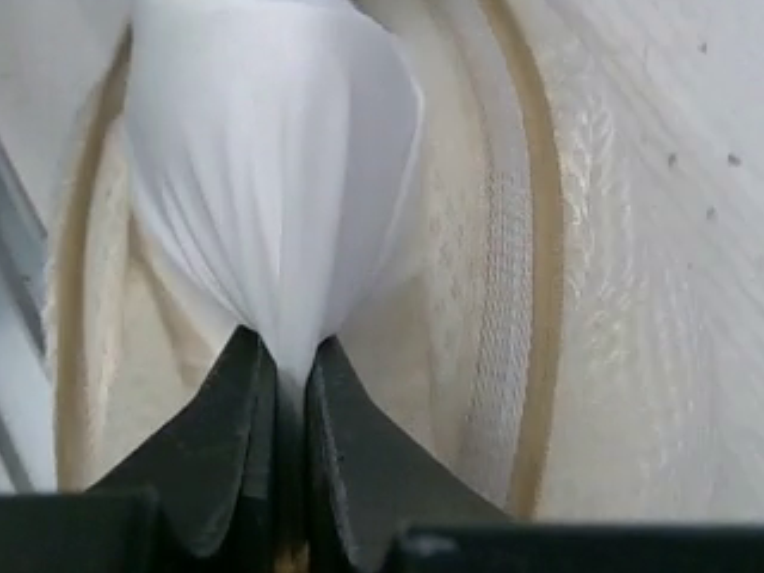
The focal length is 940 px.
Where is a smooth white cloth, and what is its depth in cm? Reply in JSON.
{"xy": [266, 125], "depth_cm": 13.1}
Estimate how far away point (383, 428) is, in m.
0.099
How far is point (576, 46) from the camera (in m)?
0.272
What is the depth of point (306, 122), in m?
0.131
